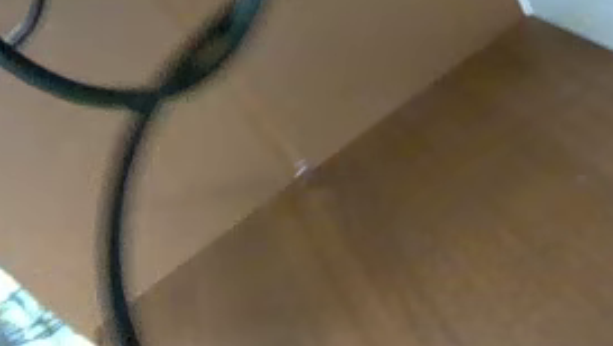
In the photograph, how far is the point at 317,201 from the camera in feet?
3.40

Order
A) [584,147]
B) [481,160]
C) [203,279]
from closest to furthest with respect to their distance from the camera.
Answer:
[584,147] < [481,160] < [203,279]

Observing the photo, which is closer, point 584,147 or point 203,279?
point 584,147

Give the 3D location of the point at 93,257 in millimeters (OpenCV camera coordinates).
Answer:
(-290, 118, 1053)

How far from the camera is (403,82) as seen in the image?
110.1 centimetres

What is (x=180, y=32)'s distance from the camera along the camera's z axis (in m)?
0.97

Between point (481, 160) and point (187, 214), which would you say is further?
point (187, 214)

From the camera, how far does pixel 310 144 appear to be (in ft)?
3.60

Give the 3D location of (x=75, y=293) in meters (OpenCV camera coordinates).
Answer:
(-0.319, 0.169, 1.065)

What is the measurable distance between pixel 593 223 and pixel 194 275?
58.4cm

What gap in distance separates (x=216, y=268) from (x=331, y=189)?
0.20 metres

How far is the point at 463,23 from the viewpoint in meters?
1.09

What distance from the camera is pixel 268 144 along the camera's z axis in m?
1.08

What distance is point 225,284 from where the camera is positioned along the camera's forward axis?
3.308ft

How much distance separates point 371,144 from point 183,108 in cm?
26.9

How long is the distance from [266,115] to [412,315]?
1.345 ft

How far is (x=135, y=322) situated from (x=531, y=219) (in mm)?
591

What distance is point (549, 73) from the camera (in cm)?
95.4

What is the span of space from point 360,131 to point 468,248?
365mm

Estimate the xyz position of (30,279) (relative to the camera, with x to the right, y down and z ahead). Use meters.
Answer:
(-0.368, 0.145, 1.036)

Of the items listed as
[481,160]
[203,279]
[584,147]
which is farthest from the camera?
[203,279]

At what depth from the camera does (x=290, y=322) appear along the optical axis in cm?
87.2
